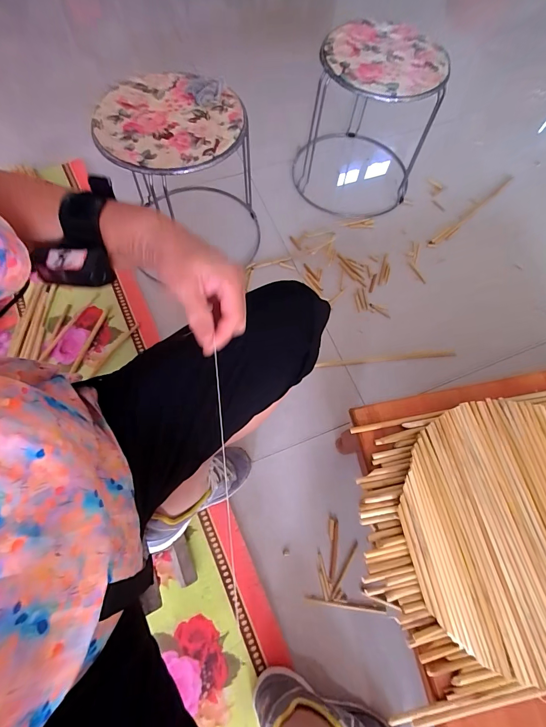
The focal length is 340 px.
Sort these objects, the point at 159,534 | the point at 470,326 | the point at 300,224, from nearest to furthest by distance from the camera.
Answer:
the point at 159,534 → the point at 470,326 → the point at 300,224

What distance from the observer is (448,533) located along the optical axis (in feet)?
1.494

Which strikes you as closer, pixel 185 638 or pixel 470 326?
pixel 185 638

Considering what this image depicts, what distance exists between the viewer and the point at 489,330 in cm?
86.2

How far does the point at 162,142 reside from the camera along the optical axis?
0.609 metres

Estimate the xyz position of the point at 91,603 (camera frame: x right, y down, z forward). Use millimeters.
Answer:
(-143, 189, 265)

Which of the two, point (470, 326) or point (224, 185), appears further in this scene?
point (224, 185)

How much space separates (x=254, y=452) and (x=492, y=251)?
0.860 meters

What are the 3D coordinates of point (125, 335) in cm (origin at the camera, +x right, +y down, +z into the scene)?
(-35.2, -6.7, 80.5)

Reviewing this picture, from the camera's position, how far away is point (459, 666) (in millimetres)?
411

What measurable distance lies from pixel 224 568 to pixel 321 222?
91.4 centimetres

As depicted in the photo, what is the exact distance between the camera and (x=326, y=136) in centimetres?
114.0

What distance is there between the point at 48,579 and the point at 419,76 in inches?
39.86

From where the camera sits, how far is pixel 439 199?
1046 millimetres

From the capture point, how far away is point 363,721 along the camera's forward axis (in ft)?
1.822

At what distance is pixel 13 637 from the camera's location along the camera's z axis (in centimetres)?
21.5

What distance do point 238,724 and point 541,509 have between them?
59.5cm

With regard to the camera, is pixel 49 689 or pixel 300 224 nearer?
pixel 49 689

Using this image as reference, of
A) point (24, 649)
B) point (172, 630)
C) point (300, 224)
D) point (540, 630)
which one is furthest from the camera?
point (300, 224)

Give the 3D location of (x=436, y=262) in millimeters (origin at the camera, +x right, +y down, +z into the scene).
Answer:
(470, -292, 969)

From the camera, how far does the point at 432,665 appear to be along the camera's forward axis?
1.354ft

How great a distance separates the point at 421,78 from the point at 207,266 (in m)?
0.752

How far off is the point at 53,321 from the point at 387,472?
80.4 cm
